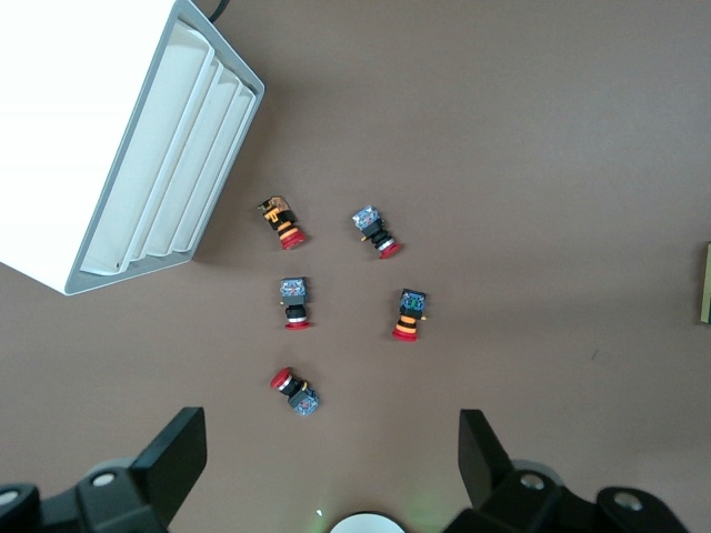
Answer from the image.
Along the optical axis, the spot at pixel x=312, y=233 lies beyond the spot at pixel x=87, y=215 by 11.0 inches.
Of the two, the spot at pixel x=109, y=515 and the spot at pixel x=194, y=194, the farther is the spot at pixel x=194, y=194.
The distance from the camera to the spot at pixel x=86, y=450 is 28.2 inches.
